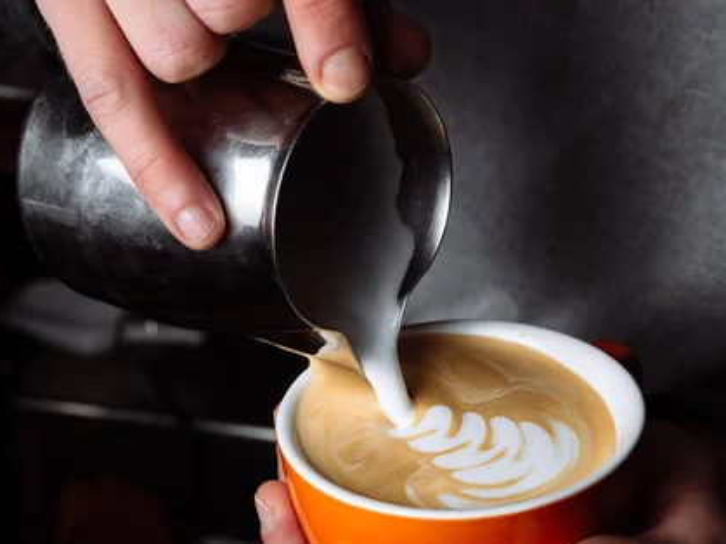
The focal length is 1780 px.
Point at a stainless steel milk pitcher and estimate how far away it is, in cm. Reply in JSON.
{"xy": [253, 182], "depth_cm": 47.0}
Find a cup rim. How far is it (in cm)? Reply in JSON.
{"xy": [506, 331], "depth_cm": 57.7}
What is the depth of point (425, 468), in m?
0.524
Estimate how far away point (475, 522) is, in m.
0.474
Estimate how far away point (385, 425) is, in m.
0.543
